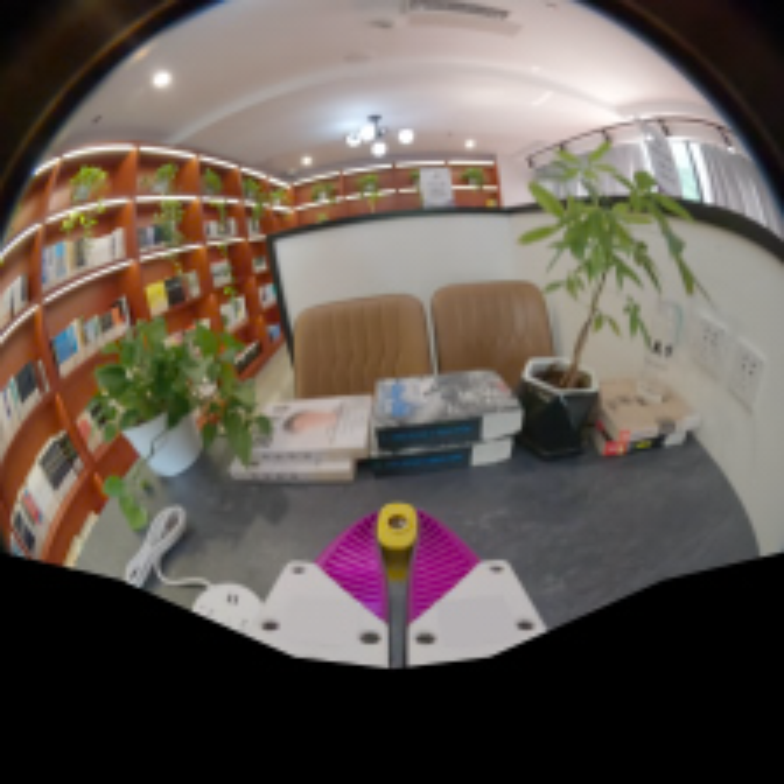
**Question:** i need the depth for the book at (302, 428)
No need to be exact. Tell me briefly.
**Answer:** Roughly 19 inches.

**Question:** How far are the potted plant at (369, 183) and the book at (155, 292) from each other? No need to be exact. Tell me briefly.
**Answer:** About 142 inches.

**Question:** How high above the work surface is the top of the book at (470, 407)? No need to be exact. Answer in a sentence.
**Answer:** Its top is 3 inches up.

